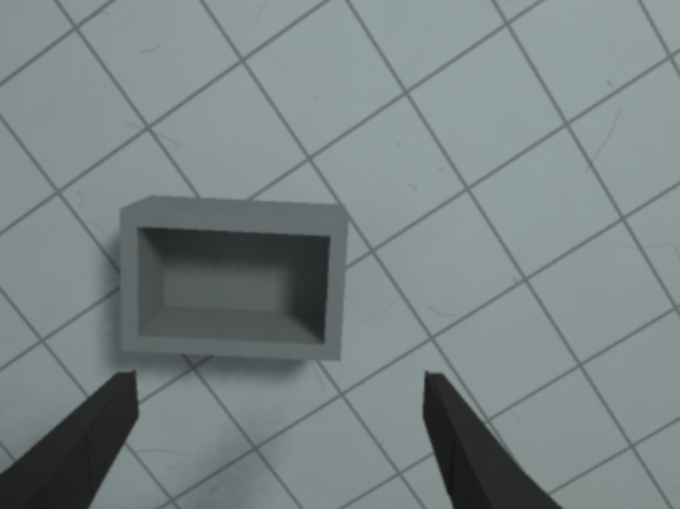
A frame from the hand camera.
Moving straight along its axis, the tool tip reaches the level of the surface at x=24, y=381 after 10.2 centimeters.
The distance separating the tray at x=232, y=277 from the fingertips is 10.5 centimeters.
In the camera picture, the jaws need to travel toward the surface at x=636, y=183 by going up.
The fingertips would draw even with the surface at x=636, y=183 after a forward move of 10.4 centimeters.
